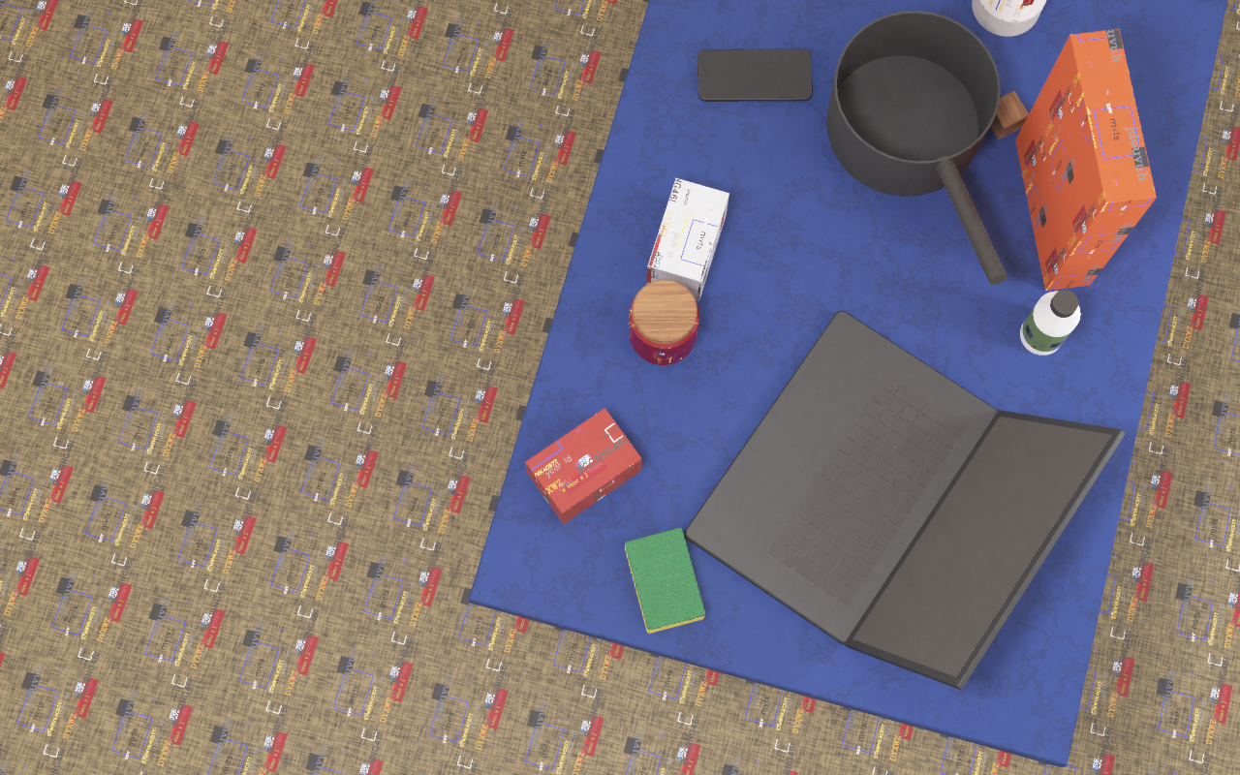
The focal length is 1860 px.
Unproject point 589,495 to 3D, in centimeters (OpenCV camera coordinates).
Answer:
(-3.5, 12.5, 215.9)

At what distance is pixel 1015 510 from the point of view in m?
2.094

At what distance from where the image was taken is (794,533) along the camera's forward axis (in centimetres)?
219.7

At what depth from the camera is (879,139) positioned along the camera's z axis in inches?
92.12

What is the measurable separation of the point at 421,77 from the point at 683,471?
1130mm

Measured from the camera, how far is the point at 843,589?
7.145 ft

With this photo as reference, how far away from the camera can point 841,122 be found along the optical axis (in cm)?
224.4

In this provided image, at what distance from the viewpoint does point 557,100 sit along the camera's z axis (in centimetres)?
307.4

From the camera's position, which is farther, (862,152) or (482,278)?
(482,278)

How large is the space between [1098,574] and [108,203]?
1.707 metres

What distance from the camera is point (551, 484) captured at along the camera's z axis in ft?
7.081

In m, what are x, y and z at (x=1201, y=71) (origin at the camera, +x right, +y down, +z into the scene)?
(0.742, -0.403, 2.370)

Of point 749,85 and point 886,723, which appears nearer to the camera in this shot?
point 749,85

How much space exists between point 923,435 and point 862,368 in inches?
4.29

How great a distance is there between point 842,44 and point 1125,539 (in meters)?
0.974

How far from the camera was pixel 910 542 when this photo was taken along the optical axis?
7.197ft
